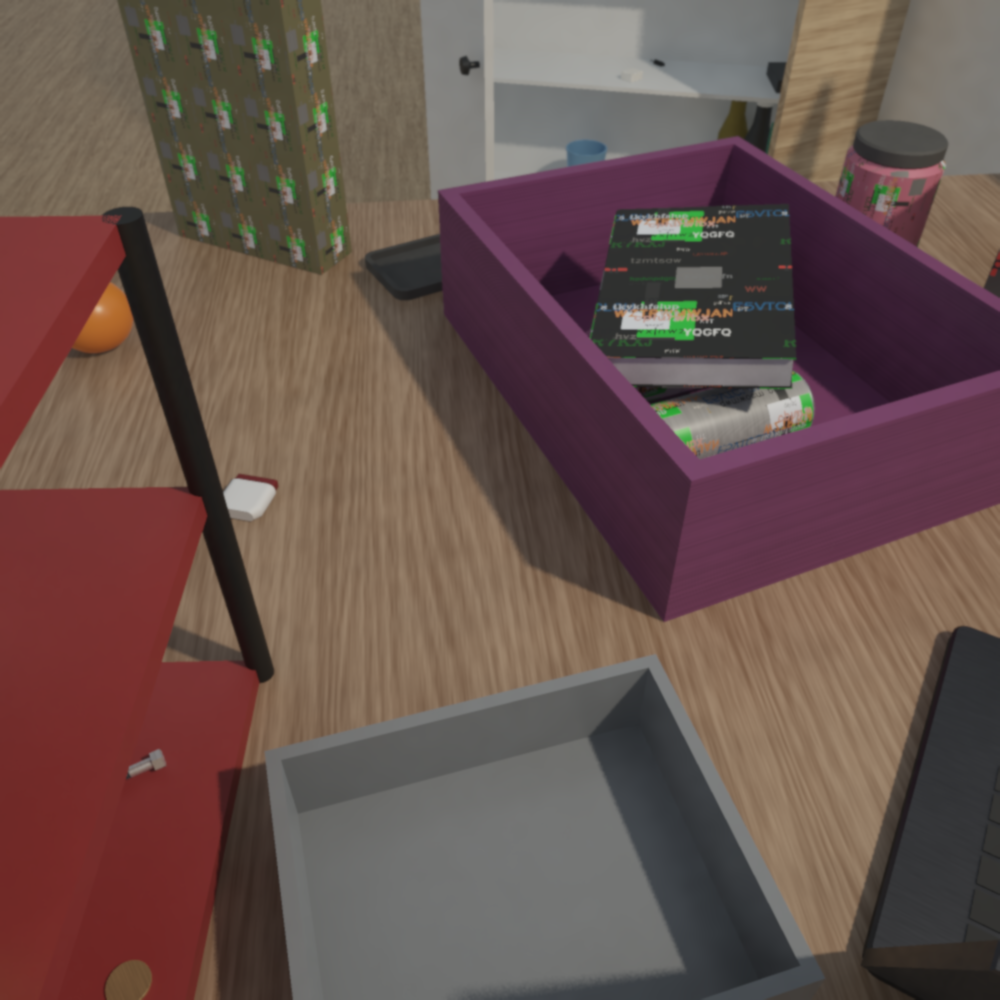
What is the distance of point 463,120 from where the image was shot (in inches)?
59.09

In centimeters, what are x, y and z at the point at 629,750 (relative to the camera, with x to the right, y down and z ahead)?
(7.2, 13.9, 49.4)

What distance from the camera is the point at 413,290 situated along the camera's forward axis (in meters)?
0.85

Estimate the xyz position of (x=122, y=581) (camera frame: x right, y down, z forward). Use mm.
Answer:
(-164, 35, 388)

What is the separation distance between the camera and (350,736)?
1.444ft

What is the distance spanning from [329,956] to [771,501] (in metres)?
0.34

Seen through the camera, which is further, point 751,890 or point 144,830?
point 144,830

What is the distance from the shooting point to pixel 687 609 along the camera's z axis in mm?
566

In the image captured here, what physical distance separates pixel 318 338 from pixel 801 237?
0.43 m

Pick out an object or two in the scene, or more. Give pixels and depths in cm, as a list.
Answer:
- book (699, 297): 65.3 cm
- coin (129, 981): 39.7 cm

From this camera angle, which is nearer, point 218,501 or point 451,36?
point 218,501

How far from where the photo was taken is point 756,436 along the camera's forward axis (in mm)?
650

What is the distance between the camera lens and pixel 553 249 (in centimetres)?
82.0

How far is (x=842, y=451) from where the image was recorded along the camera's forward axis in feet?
1.71

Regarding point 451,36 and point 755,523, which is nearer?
point 755,523

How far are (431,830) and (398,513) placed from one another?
24.2cm

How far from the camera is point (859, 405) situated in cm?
72.5

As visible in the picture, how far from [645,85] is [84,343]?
1.25 meters
